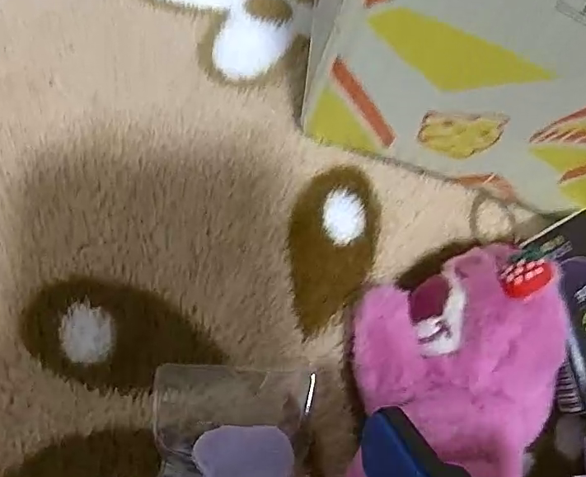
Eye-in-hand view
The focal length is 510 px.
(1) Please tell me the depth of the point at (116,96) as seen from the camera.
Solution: About 17.2 cm
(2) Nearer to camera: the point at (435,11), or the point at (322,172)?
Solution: The point at (435,11)
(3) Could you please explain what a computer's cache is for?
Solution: A cache keeps frequently used data close at hand so the computer can get to it faster.
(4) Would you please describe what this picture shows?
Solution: A pink plush toy with a red strawberry decoration lies on a fuzzy tan and brown patterned blanket, near a clear plastic container with something pale purple and a light-coloured box with yellow and orange designs.
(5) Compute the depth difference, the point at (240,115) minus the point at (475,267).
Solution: About 3.1 cm
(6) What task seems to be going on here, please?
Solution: Possibly picking up or sorting objects on a blanket.
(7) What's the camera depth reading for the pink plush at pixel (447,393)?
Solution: About 13.1 cm
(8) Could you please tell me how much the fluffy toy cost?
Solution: I can't tell what the toy cost from the photo.
